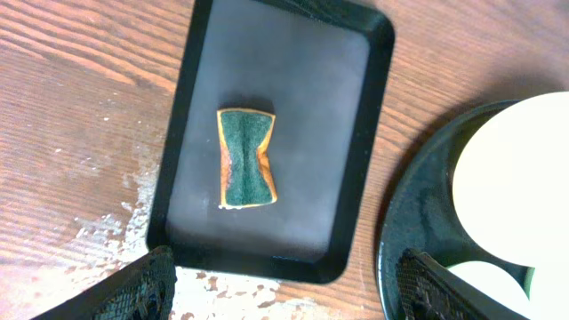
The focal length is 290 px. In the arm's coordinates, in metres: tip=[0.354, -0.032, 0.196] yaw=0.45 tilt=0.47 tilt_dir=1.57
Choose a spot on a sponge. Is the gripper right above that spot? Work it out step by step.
Sponge: at (245, 124)
Going straight down, the gripper lands at: (245, 190)
Gap right in the image ≈ 0.000 m
Gap up in the image ≈ 0.060 m
Image right, in the arm's axes = (cos(yaw), sin(yaw)) = (cos(0.45), sin(0.45)) = (0.900, 0.435)
Image up, in the arm's axes = (-sin(yaw), cos(yaw)) = (-0.435, 0.900)
Move = gap right · image right + gap up · image up = 0.000 · (0.900, 0.435) + 0.060 · (-0.435, 0.900) = (-0.026, 0.054) m
New position = tip + move = (0.354, -0.032) + (-0.026, 0.054) = (0.328, 0.022) m
Distance to move = √((-0.026)² + 0.054²) = 0.060 m
Lined up (within 0.02 m)? 0.060 ≥ 0.02, so no
